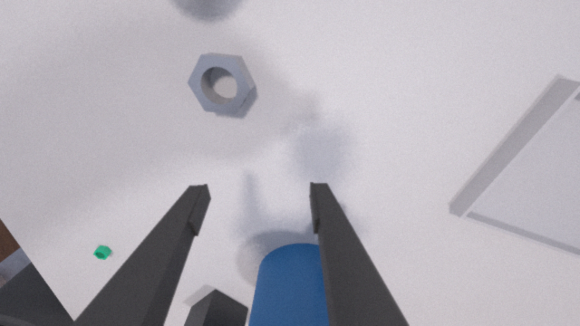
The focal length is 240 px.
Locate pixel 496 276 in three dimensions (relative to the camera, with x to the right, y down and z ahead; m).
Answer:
(0.155, 0.086, 0.182)

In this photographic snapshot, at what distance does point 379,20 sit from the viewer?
109 mm

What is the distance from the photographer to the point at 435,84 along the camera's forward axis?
0.12 meters

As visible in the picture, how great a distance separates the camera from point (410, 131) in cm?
13.3

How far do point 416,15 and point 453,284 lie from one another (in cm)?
19.3

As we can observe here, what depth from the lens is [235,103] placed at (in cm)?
11.6

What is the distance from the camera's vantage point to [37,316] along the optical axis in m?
0.22

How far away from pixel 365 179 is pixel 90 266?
228 mm

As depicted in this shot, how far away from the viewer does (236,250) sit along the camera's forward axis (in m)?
0.18

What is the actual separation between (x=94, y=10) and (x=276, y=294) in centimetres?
17.4

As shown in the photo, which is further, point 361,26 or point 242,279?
point 242,279

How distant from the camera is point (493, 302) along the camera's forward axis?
19.7cm

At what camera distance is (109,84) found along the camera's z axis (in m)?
0.13

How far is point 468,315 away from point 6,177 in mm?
362

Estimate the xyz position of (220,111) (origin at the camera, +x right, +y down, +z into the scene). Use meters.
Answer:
(-0.034, -0.025, 0.118)

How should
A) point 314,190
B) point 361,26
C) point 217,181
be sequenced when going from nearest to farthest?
point 314,190 < point 361,26 < point 217,181

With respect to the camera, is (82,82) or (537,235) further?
(537,235)
